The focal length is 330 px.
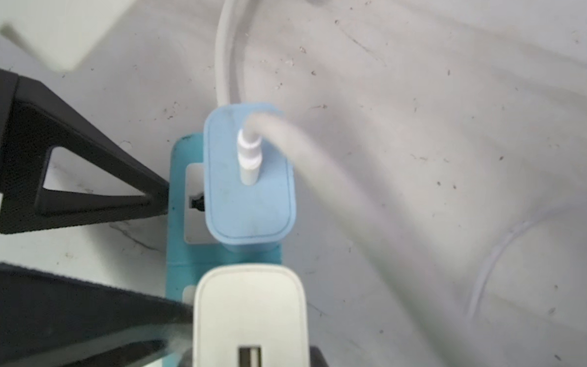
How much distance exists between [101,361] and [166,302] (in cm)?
3.3

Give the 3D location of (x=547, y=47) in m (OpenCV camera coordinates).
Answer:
(0.136, -0.069, 0.200)

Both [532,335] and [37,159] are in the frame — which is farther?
[532,335]

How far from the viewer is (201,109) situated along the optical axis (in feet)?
0.606

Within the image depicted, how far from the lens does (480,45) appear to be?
0.656ft

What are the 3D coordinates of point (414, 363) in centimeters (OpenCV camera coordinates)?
(5.3, 7.5, 15.8)

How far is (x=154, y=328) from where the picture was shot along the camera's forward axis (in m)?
0.098

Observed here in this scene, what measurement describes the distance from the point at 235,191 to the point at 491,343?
133 mm

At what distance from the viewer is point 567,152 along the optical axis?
185 millimetres

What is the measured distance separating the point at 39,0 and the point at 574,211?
22.1 centimetres

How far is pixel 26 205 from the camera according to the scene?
0.128 metres

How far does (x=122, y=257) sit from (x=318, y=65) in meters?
0.146

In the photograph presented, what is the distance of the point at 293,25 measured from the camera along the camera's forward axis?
0.200m

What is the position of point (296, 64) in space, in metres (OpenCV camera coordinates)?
(0.000, -0.064, 0.193)

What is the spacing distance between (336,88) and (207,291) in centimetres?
14.5

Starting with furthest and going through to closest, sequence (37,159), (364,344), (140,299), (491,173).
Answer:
(491,173), (364,344), (37,159), (140,299)

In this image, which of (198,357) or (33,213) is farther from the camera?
(33,213)

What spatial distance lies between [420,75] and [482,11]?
54mm

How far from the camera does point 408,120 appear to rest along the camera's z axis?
187 mm

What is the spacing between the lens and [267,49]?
19.5 cm

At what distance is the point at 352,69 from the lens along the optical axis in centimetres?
19.4

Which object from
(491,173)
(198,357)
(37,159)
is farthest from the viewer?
(491,173)

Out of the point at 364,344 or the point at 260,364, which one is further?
the point at 364,344
